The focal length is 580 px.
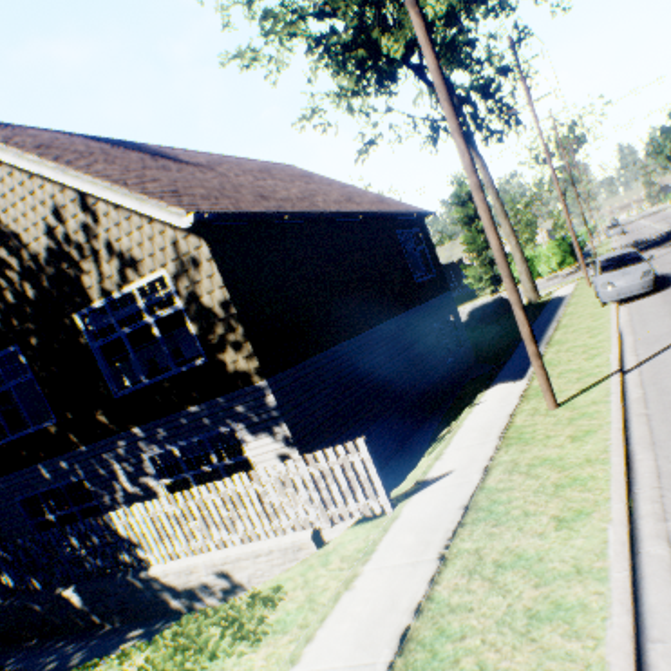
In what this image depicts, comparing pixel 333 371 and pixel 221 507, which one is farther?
pixel 333 371

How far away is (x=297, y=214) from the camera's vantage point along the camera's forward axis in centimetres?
1493

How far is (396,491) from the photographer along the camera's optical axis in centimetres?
1042

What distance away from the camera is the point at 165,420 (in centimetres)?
1370

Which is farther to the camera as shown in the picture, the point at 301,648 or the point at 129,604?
the point at 129,604

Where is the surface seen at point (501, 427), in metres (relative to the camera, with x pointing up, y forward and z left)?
(-1.77, 10.53, -3.18)

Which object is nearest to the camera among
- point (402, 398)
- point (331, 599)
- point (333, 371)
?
point (331, 599)

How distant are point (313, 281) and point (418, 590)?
1043 centimetres

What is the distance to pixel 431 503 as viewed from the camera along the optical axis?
8.25 metres

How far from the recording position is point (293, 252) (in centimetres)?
1507

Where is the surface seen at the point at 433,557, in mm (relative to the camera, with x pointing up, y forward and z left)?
(-2655, 6530, -1168)

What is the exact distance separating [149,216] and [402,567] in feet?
29.8

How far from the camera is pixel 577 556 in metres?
5.23

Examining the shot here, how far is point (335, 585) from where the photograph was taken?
7171mm

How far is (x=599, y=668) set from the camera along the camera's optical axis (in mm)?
3712

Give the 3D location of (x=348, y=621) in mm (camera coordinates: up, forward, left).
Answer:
(-3080, 5941, -143)

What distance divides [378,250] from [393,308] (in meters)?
2.07

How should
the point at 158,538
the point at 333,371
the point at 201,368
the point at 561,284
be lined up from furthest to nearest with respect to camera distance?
the point at 561,284 > the point at 333,371 > the point at 201,368 > the point at 158,538

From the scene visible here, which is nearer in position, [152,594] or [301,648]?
[301,648]

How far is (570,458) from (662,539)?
263cm

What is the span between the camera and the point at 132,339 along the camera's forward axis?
2855 cm

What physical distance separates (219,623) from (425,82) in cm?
2957

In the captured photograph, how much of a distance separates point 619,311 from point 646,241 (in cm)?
2987
